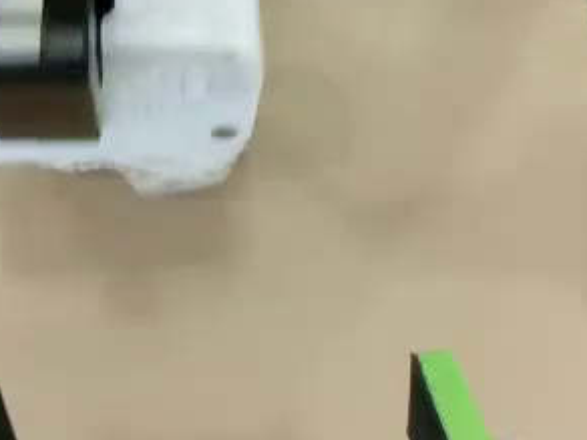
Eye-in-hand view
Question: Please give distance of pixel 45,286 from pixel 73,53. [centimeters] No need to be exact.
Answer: about 32 cm

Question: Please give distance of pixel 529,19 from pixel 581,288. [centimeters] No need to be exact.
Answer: about 20 cm

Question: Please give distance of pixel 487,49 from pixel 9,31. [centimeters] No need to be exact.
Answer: about 42 cm

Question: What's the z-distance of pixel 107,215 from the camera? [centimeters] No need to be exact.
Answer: about 45 cm

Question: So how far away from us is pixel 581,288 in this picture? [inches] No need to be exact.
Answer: about 18 in

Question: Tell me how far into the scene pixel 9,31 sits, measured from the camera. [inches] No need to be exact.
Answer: about 6 in

